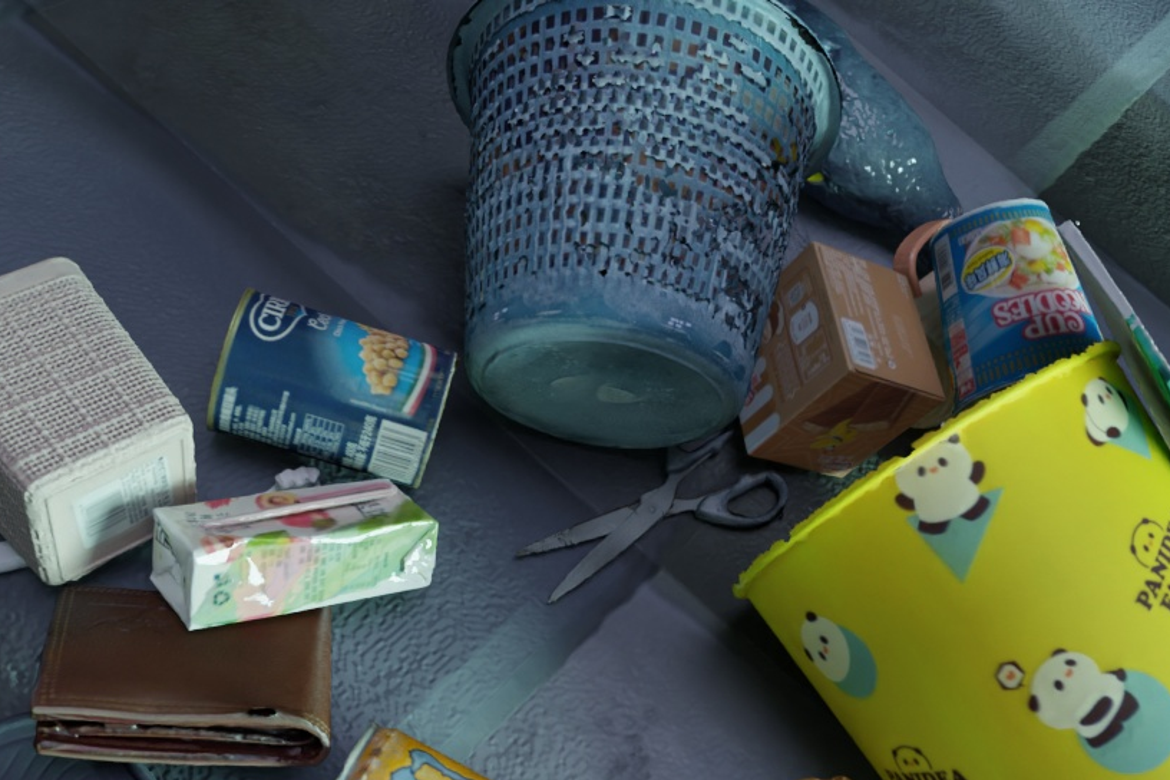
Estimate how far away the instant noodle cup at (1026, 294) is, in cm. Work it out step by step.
Opposite edges: (963, 214), (1031, 374)
True size ~ 10.0 cm
Size in the image = sqrt((1031 - 963)**2 + (374 - 214)**2) = 174 px
Focal length ~ 1320 px
Distance from the camera = focal length * true size / size in the image = 1320 * 10.0 / 174 = 75.9 cm
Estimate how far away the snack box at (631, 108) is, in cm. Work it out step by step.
Opposite edges: (655, 43), (656, 193)
True size ~ 10.2 cm
Size in the image = sqrt((656 - 655)**2 + (193 - 43)**2) = 150 px
Distance from the camera = focal length * true size / size in the image = 1320 * 10.2 / 150 = 89.8 cm
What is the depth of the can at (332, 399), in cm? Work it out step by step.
Opposite edges: (220, 353), (440, 420)
True size ~ 11.8 cm
Size in the image = sqrt((440 - 220)**2 + (420 - 353)**2) = 230 px
Distance from the camera = focal length * true size / size in the image = 1320 * 11.8 / 230 = 67.7 cm
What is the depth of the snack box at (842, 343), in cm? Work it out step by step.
Opposite edges: (821, 243), (821, 472)
True size ~ 13.6 cm
Size in the image = 472 - 243 = 229 px
Distance from the camera = focal length * true size / size in the image = 1320 * 13.6 / 229 = 78.4 cm
